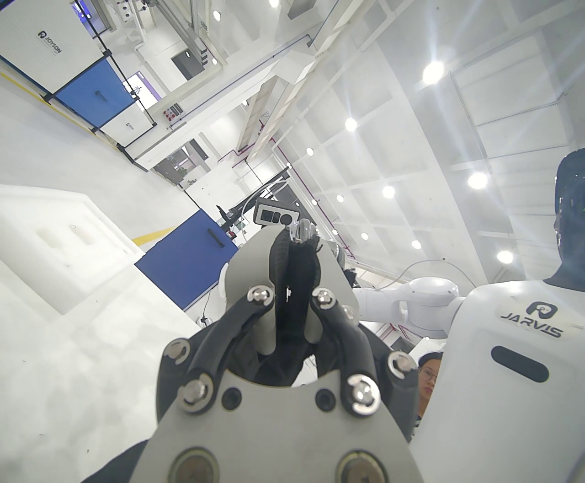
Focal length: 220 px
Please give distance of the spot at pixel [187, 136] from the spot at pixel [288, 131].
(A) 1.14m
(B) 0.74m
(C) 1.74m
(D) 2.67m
D
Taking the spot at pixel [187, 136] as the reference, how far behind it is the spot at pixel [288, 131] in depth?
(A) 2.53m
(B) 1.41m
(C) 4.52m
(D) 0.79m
B
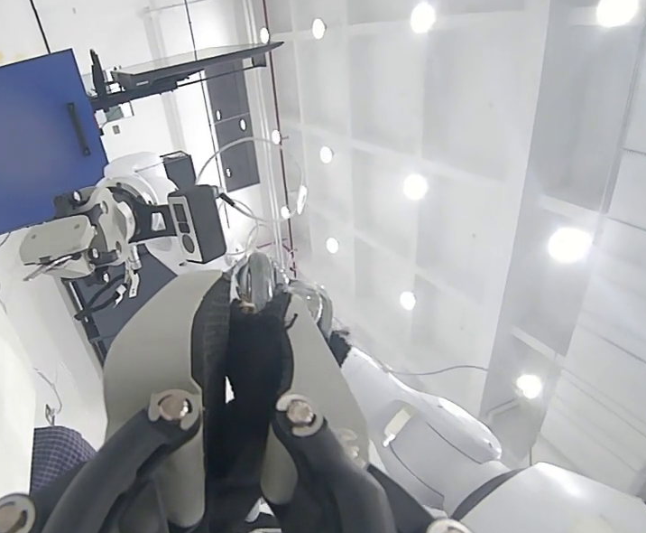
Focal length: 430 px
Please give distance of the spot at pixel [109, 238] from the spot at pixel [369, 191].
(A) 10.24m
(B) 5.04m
B
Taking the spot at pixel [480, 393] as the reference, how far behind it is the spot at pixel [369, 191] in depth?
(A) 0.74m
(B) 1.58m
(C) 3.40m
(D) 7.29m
A
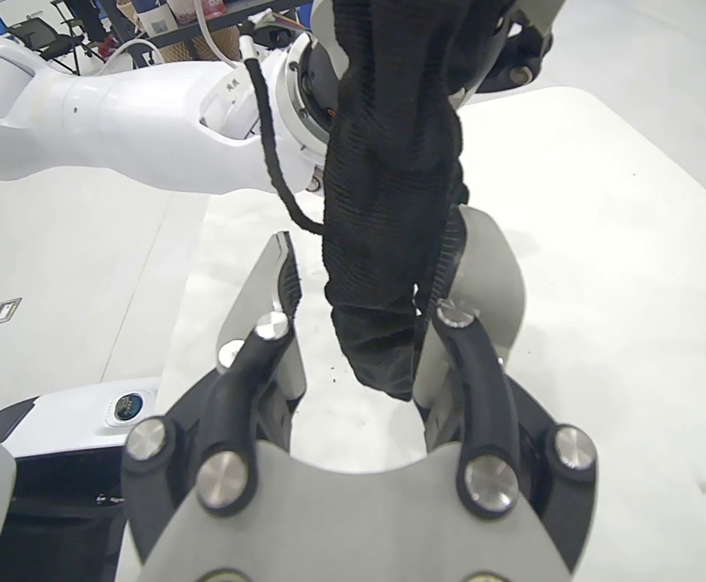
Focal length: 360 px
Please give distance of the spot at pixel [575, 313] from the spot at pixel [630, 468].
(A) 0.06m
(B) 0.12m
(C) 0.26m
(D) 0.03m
B
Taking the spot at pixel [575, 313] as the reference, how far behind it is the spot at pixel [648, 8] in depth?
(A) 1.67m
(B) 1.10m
A
